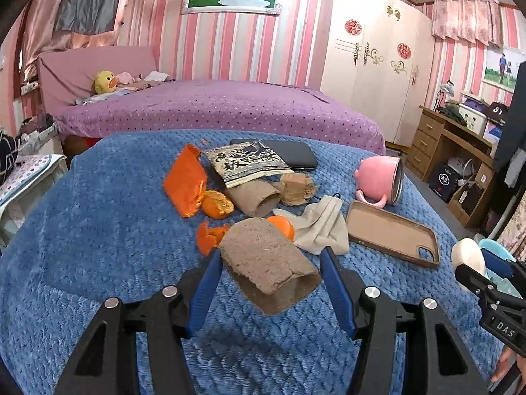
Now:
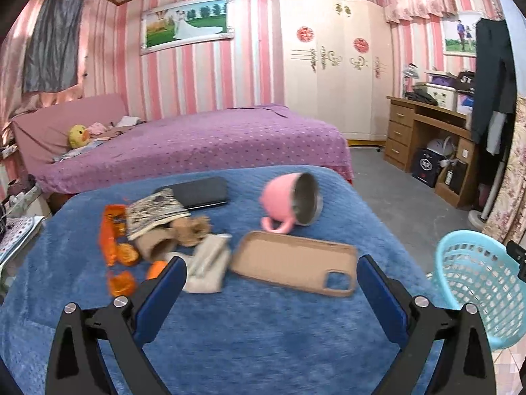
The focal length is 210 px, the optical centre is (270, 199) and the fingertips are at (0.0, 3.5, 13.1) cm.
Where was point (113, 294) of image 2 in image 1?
[205, 251]
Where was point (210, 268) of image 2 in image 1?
[336, 230]
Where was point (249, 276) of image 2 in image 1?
[364, 241]
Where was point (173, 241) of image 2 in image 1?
[279, 197]
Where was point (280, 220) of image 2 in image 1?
[372, 195]
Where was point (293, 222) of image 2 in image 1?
[387, 199]
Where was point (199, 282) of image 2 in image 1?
[333, 243]
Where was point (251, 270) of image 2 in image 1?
[364, 236]
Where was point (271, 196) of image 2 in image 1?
[370, 173]
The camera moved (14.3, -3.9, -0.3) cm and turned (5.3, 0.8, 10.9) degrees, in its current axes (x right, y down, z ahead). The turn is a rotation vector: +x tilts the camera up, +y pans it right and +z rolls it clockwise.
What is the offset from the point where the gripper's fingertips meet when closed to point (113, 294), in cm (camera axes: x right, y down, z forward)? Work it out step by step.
Same point in image 1: (205, 251)
Lens distortion: too large to triangulate
Depth ≈ 17.8 cm
Right of the camera ≈ -18.8 cm
Down from the camera ≈ 11.4 cm
From the fingertips = (right, down, depth) − fingertips = (-18.8, 11.4, 17.8) − (0.0, 3.5, 13.1) = (-18.8, 7.9, 4.7) cm
Between the fingers? no
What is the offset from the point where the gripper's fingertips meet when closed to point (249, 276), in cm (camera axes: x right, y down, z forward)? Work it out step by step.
Same point in image 1: (364, 241)
Lens distortion: too large to triangulate
Depth ≈ 22.7 cm
Right of the camera ≈ -2.4 cm
Down from the camera ≈ 8.7 cm
From the fingertips = (right, down, depth) − fingertips = (-2.4, 8.7, 22.7) − (0.0, 3.5, 13.1) = (-2.4, 5.2, 9.6) cm
Between the fingers? no
